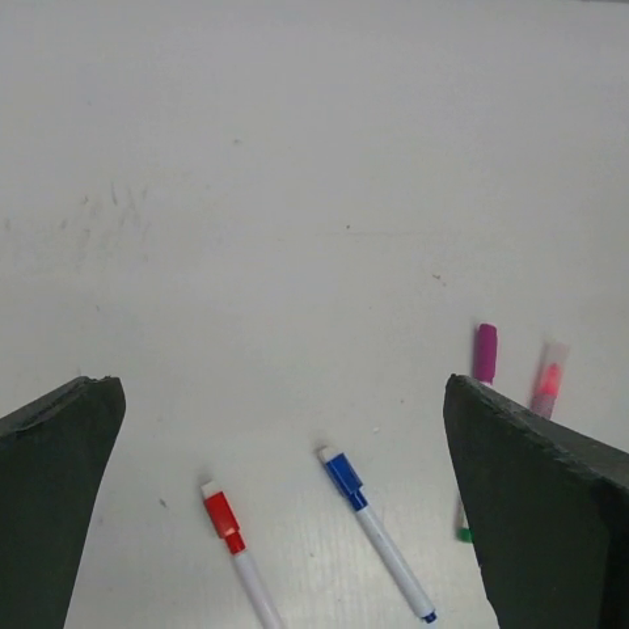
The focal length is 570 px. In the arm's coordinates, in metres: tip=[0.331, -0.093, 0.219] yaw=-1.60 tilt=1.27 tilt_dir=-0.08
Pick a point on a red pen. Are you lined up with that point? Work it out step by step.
Red pen: at (233, 540)
Spot straight below the gripper: (226, 477)
Error right in the picture ~ 0.005 m
Error up in the picture ~ -0.035 m
Picture right, in the arm's axes = (cos(yaw), sin(yaw)) = (cos(-1.60), sin(-1.60)) = (-0.029, -1.000)
Picture up, in the arm's axes = (-sin(yaw), cos(yaw)) = (1.000, -0.029)
Move = error right * picture right + error up * picture up = 0.005 * (-0.029, -1.000) + (-0.035) * (1.000, -0.029) = (-0.035, -0.004) m
Goal = tip + move = (0.331, -0.093) + (-0.035, -0.004) = (0.296, -0.097) m
Distance to move = sqrt((-0.035)**2 + (-0.004)**2) = 0.035 m
Lined up (within 0.02 m)? 0.035 >= 0.02, so no
